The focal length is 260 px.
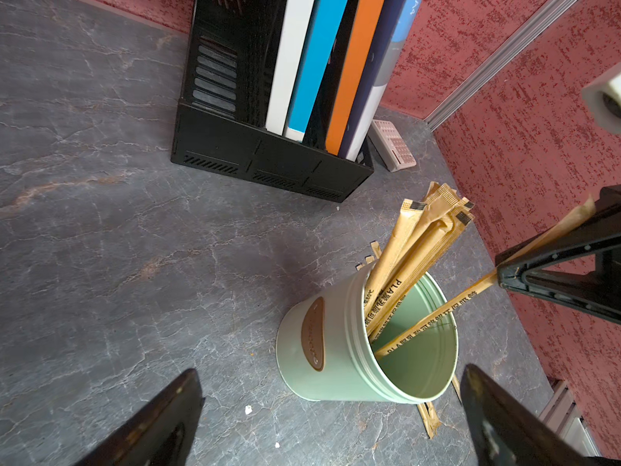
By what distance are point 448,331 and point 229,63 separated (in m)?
0.48

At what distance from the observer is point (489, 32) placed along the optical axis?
581mm

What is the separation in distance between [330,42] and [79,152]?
0.886 feet

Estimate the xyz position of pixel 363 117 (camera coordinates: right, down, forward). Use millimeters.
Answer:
(62, -125, 298)

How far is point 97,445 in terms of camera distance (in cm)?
20.9

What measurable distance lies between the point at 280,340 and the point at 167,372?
105 mm

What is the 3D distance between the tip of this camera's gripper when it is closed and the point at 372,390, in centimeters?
11.1

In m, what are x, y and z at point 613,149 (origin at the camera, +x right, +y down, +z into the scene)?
(0.628, -0.162, 0.491)

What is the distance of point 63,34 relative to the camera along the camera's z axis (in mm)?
328

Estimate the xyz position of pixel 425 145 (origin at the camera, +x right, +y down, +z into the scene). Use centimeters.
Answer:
(32.0, -22.6, 69.8)

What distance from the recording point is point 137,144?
0.32 meters

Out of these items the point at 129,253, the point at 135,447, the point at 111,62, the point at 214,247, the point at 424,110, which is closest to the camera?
the point at 135,447

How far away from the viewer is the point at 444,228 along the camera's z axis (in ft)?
0.55

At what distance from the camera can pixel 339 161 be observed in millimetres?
349

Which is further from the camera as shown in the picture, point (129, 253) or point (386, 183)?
point (386, 183)

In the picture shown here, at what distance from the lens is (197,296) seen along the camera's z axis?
282mm

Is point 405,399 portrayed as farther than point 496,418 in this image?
Yes

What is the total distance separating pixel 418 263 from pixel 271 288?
191mm

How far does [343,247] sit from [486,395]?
332mm

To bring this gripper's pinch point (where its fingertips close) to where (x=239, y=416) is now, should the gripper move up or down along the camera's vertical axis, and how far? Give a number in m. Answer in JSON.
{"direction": "down", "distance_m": 0.114}

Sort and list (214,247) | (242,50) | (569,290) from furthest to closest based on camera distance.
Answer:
1. (242,50)
2. (214,247)
3. (569,290)

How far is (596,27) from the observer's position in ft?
1.65

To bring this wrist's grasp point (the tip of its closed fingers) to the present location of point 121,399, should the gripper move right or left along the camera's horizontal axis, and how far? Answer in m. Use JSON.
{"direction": "left", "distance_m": 0.160}

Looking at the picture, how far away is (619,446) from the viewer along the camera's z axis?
19.82 inches

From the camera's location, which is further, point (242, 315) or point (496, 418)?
point (242, 315)

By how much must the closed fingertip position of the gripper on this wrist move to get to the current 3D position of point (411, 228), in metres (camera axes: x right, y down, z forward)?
(0.056, -0.052, 0.064)

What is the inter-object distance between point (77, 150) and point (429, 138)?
0.75 metres
